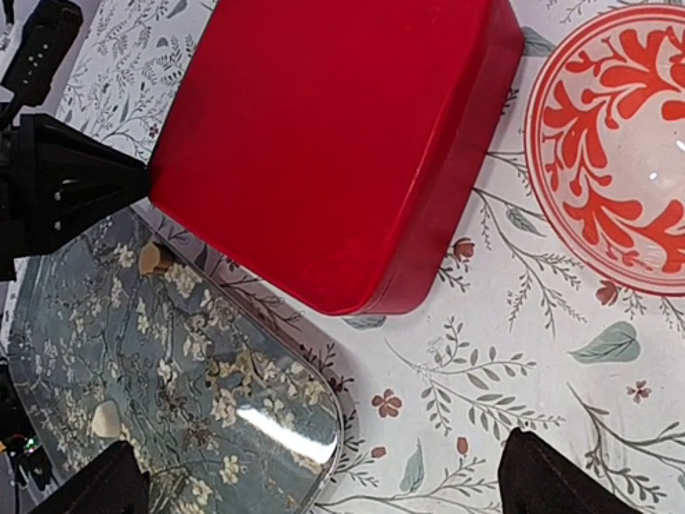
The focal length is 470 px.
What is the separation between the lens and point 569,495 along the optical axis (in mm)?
68

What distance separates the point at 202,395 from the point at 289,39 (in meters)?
0.243

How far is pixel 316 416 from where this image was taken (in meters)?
0.270

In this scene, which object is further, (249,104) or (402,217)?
(249,104)

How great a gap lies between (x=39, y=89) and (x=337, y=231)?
163mm

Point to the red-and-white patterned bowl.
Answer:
(647, 147)

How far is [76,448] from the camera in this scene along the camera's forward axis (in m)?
0.410

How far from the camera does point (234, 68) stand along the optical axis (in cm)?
25.1

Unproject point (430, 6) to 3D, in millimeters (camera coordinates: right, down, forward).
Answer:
(41, -112, 190)

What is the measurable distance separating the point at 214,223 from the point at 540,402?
18.9cm

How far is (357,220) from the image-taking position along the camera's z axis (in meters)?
0.199

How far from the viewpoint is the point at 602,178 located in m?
0.189

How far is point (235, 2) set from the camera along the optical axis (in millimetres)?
259

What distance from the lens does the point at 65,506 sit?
64 millimetres

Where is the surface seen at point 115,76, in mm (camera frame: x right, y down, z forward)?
(-250, -197, 452)

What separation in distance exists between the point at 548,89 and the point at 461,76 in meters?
0.037

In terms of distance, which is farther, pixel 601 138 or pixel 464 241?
pixel 464 241

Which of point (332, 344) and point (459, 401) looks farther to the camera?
point (332, 344)
